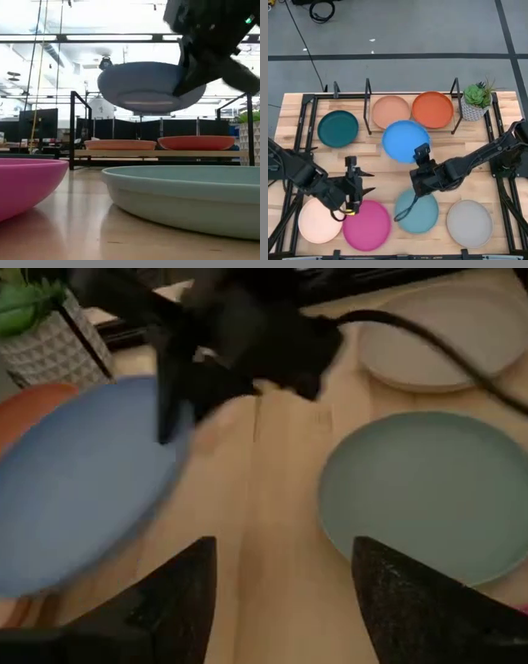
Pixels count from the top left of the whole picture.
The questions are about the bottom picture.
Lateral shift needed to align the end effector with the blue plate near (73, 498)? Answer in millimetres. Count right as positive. -149
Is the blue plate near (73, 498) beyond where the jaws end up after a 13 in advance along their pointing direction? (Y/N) N
